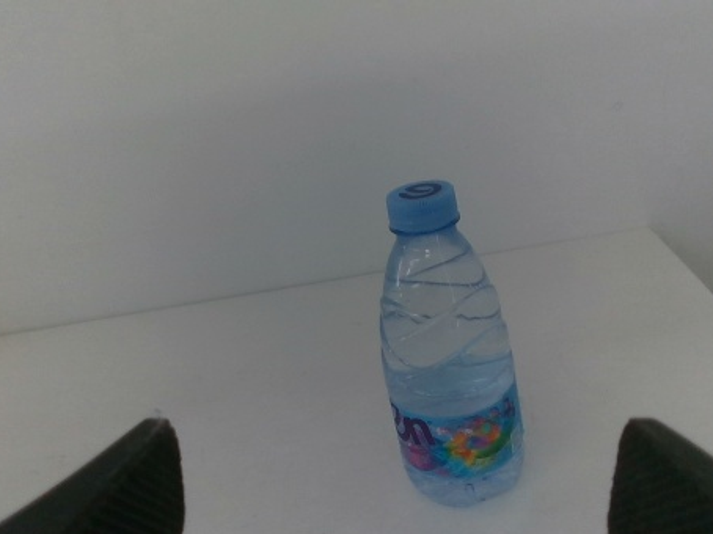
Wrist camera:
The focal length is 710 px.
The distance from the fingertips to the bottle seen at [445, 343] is 22 centimeters.
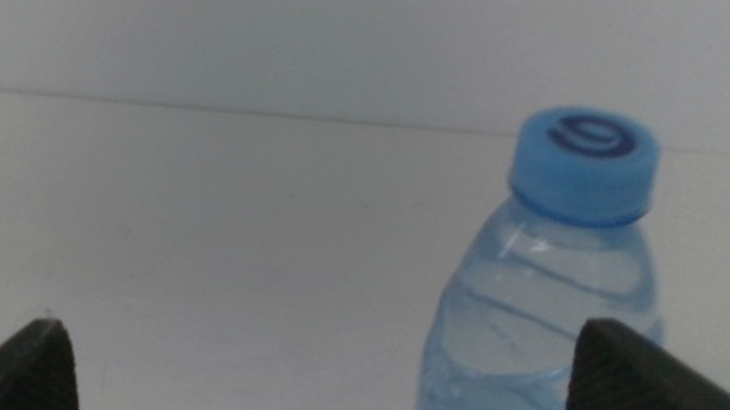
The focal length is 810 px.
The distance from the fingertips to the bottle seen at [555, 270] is 10 centimeters.
